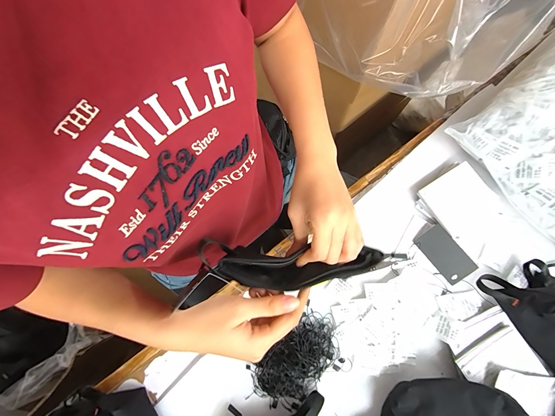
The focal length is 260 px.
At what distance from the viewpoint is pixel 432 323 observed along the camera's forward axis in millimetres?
409

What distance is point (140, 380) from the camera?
0.402 metres

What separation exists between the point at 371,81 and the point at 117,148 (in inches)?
16.41

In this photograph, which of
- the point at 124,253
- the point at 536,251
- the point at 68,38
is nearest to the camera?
the point at 68,38

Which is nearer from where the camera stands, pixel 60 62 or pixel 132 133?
pixel 60 62

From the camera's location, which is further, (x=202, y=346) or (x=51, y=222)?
(x=202, y=346)

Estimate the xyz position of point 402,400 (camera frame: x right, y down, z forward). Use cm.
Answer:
(16.9, 26.0, 35.4)

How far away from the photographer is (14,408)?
569mm

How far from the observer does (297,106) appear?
31.2cm

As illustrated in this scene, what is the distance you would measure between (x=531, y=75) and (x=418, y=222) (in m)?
0.311

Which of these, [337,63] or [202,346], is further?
[337,63]

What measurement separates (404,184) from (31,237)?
493 millimetres

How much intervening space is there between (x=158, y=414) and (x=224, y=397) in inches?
3.81

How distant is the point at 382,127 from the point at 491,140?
902 mm

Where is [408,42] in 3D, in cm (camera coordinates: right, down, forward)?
(19.8, -25.1, 39.8)

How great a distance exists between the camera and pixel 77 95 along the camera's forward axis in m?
0.154

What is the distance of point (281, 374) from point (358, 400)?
0.415 feet

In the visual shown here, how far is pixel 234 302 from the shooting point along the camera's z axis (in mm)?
250

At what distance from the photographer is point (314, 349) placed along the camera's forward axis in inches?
15.22

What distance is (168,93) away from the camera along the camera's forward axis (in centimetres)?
18.2

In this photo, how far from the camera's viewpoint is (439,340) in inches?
16.03

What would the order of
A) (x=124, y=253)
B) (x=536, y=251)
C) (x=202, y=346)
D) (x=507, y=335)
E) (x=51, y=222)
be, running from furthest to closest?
(x=536, y=251)
(x=507, y=335)
(x=202, y=346)
(x=124, y=253)
(x=51, y=222)

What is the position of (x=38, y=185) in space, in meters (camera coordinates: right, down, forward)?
(-0.142, -0.013, 0.156)
